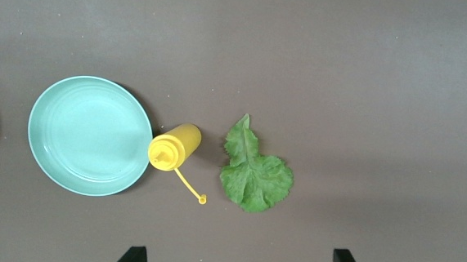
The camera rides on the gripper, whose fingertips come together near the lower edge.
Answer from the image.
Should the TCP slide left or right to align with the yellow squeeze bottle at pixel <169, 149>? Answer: left
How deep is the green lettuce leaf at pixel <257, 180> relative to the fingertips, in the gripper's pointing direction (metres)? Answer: around 0.379 metres
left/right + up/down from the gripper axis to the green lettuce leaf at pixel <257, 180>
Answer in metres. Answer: 0.003 metres right, 0.053 metres down
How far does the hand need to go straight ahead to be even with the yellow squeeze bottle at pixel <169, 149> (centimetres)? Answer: around 23.1 centimetres
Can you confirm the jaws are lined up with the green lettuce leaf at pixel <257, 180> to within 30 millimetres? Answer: nope
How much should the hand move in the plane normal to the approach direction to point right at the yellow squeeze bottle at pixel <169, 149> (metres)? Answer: 0.103 metres left, 0.022 metres up
